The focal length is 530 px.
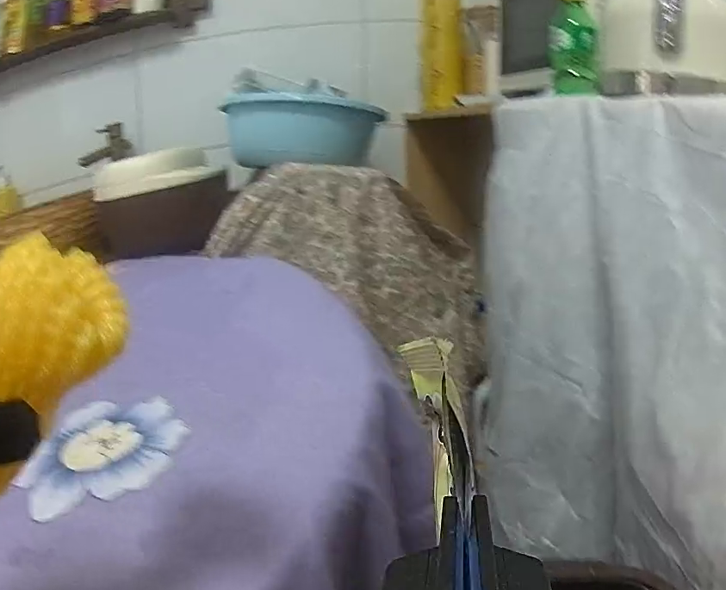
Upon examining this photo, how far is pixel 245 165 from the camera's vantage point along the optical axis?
105.1cm

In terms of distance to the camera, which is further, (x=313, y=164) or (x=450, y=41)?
(x=450, y=41)

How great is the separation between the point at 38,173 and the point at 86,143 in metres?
0.16

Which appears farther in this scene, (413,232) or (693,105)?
(413,232)

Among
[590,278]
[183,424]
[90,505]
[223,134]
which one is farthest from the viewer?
[223,134]

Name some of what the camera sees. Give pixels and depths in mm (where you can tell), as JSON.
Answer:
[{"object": "flat yellow snack wrapper", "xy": [439, 390]}, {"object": "white-draped counter", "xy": [719, 304], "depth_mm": 344}]

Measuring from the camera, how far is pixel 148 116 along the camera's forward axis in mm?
1243

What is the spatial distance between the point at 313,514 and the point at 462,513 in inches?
6.24

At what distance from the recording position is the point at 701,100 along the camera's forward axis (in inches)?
15.05

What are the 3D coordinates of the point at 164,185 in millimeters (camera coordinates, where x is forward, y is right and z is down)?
(853, -342, -193)

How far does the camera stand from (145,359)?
0.44 m

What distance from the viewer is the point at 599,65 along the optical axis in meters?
0.54

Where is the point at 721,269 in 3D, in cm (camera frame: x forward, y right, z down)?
(34.7, 27.5, -3.0)

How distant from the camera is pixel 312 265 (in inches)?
36.89

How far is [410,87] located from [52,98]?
962mm

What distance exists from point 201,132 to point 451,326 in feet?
2.64

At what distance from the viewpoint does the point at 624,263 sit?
0.46m

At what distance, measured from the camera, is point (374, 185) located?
956 millimetres
